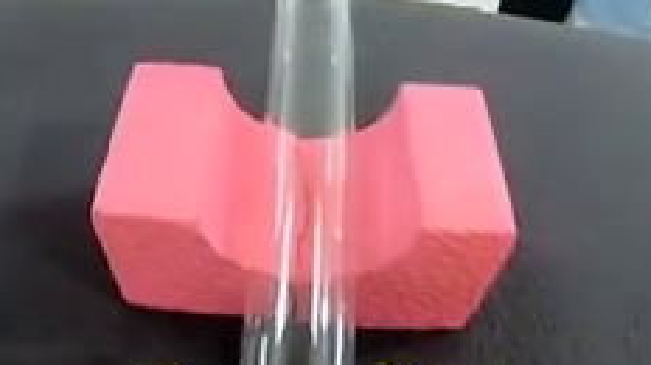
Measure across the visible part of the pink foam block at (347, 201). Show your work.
Physical span ≈ 7.9 cm
Edges: (96, 182), (512, 214)
Span in pixels = sqrt((512 - 96)^2 + (214 - 182)^2) = 417 px
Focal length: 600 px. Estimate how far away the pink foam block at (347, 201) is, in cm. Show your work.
Distance from the camera = focal length * physical span / span in pixels = 600 * 7.9 / 417 = 11.4 cm
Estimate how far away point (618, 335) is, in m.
0.132
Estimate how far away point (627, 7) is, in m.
1.235
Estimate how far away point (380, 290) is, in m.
0.118
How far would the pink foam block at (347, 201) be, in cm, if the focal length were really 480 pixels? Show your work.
Distance from the camera = focal length * physical span / span in pixels = 480 * 7.9 / 417 = 9.1 cm
